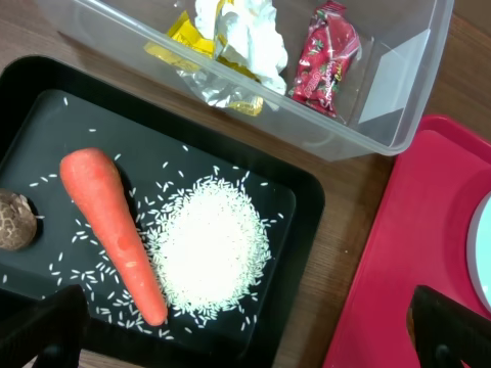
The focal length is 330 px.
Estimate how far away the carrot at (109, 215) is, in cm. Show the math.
Real span ≈ 14.8 cm
Edges: (77, 150), (163, 322)
Span in the image = √((163 - 77)² + (322 - 150)²) = 192 px
Depth = focal length × real span / span in the image = 330 × 14.8 / 192 = 25.4 cm
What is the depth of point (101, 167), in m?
0.249
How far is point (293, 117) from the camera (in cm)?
24.9
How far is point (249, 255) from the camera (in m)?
0.306
